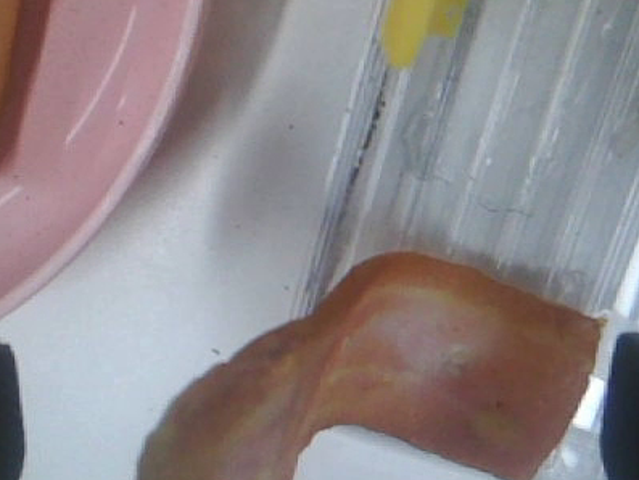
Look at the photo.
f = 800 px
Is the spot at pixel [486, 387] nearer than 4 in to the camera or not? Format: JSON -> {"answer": false}
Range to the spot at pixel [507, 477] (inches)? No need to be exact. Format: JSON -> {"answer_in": 7}
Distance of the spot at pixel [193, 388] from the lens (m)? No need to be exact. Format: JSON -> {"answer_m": 0.11}
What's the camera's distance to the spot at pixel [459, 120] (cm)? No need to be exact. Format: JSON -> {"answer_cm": 17}
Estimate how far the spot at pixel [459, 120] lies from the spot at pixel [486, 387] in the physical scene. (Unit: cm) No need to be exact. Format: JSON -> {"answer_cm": 6}
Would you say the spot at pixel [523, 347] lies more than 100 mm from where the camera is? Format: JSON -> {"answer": true}
